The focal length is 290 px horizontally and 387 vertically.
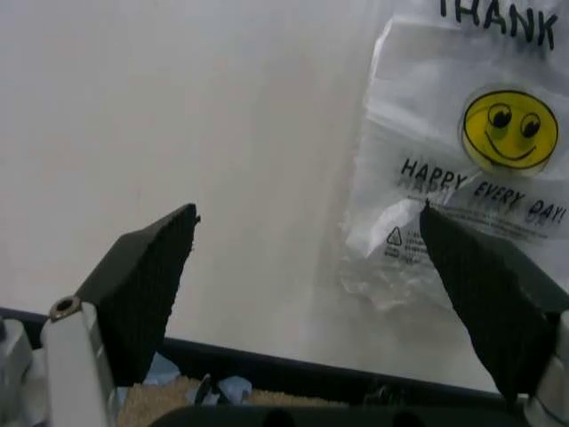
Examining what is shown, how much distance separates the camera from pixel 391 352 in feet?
1.507

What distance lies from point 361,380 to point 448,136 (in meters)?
0.308

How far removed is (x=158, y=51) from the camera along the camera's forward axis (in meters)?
0.314

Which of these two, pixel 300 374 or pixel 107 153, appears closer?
pixel 107 153

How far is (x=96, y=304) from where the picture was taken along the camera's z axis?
0.070 m

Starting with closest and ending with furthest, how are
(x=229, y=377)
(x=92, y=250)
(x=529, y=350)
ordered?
(x=529, y=350) → (x=92, y=250) → (x=229, y=377)

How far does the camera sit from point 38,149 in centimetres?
33.4

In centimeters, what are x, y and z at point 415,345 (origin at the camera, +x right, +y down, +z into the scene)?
(21.3, 15.8, 46.1)

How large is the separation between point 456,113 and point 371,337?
0.880 feet

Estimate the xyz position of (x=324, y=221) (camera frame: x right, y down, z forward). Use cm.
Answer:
(5.6, 0.8, 38.3)

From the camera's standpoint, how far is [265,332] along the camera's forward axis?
0.428 meters

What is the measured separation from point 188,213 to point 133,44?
0.271 metres

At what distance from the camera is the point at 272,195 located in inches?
14.56

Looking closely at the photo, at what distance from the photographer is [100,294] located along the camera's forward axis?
2.82 inches

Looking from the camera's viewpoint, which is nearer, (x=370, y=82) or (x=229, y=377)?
(x=370, y=82)

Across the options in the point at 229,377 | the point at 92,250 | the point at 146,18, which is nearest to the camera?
the point at 146,18

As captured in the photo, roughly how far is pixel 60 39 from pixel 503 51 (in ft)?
1.520

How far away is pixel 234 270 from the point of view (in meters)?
0.397

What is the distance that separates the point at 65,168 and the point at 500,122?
49.4cm

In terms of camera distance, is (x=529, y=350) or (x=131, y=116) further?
(x=131, y=116)

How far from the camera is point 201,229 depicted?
1.233 feet

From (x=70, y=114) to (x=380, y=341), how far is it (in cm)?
47.5

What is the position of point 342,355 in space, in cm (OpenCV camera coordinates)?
(9.4, 16.6, 45.1)
